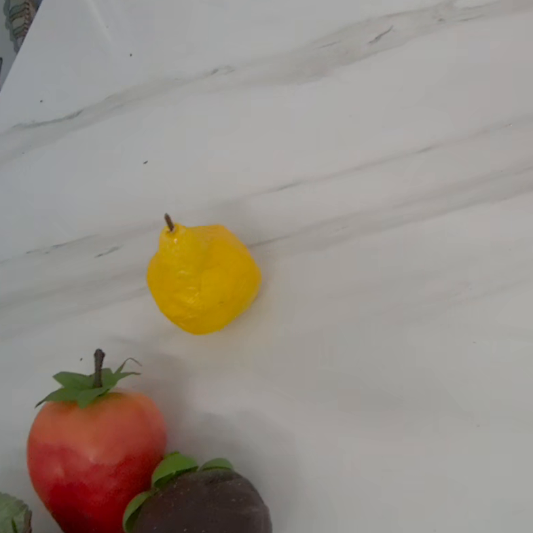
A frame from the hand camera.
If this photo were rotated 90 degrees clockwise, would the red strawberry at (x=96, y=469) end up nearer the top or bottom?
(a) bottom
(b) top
b
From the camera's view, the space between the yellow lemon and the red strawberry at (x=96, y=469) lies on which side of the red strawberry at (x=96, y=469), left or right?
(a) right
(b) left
a
